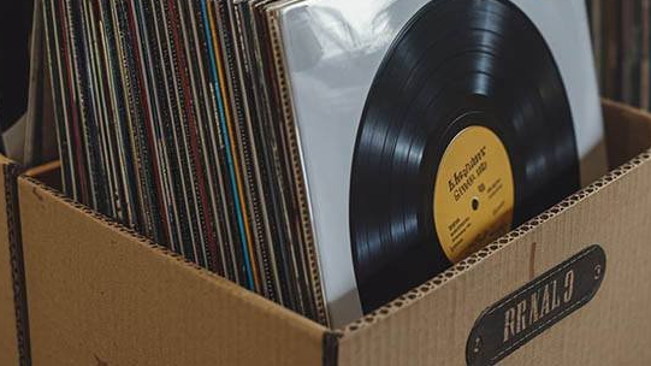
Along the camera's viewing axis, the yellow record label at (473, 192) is 1232 mm out.
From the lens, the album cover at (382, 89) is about 1155 mm away.
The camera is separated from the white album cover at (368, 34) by 1142 mm.
